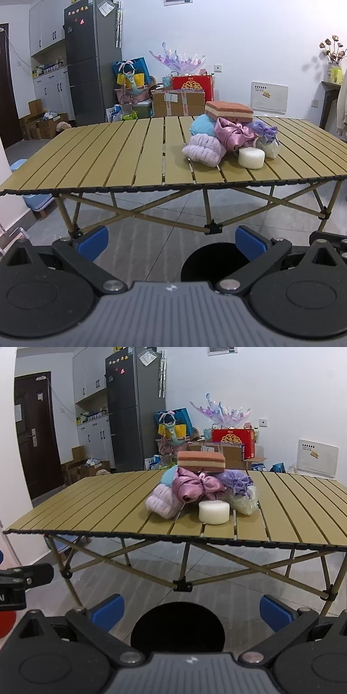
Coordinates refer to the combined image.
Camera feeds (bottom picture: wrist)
> From the camera, how far is the brown layered sponge near (201, 461)? [cm] Leave out the unit.
40.2
> Roughly how far is the brown layered sponge near (201, 461) from the white round sponge near (214, 512) in the actual scene? [cm] Leave out the unit.
11.5
> I'm curious how wide the white round sponge near (214, 512) is. [cm] Leave out the unit.
6.0
> which is deeper the slatted tan table near (318, 518) or the black bin near (177, 628)
black bin
> Estimate the camera's range to the pink satin cloth near (196, 485). [cm] Leave out the unit.
38.4
